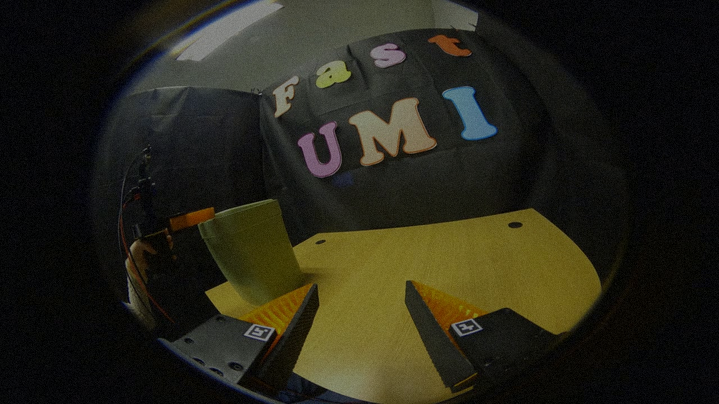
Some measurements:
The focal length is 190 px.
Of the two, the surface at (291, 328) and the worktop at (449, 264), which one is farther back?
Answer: The worktop at (449, 264).
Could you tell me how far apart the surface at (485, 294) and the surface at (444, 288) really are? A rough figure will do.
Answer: roughly 9 cm
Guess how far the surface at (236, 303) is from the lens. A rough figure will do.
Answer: I'd estimate 40 cm.
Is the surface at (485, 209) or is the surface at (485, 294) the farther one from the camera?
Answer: The surface at (485, 209) is deeper.
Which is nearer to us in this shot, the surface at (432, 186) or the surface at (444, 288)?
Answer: the surface at (444, 288)
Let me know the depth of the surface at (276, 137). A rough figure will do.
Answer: Estimated at 102 cm.
